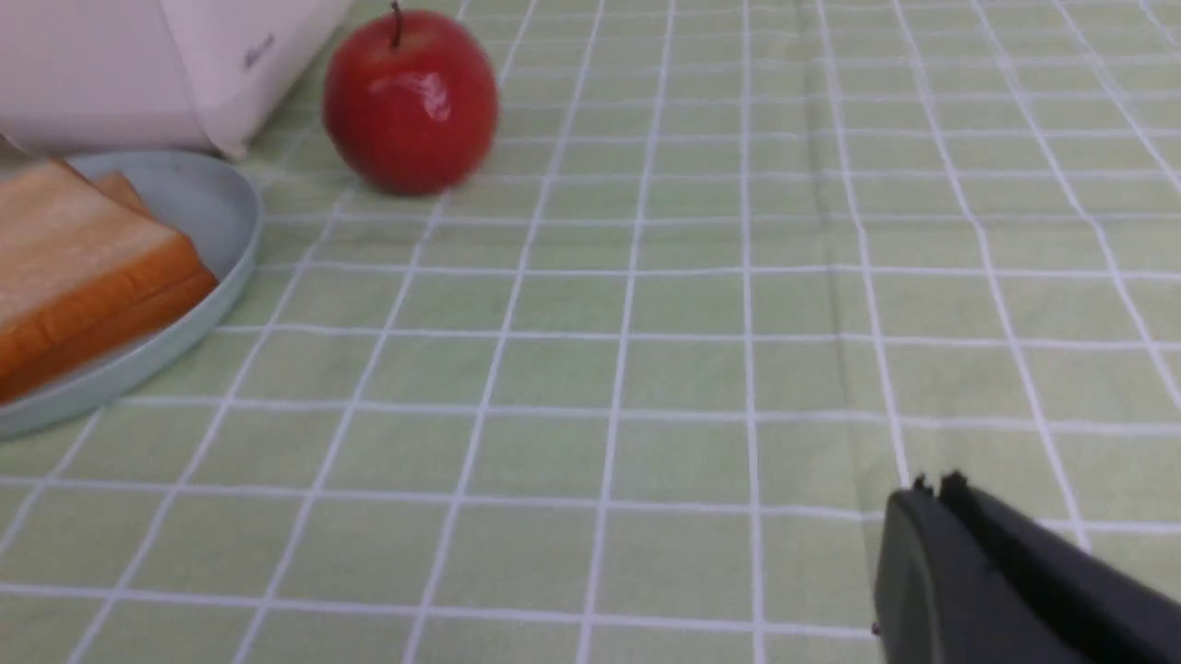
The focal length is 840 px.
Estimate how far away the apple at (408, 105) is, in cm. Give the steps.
Physical size ≈ 8.1 cm
Opposite edges: (342, 157), (482, 49)
Size in the image = √((482 - 342)² + (157 - 49)²) = 177 px
Depth = focal length × physical size / size in the image = 840 × 8.1 / 177 = 38.4 cm
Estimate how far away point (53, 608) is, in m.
0.252
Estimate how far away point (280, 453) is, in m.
0.293
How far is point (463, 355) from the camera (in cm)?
32.4
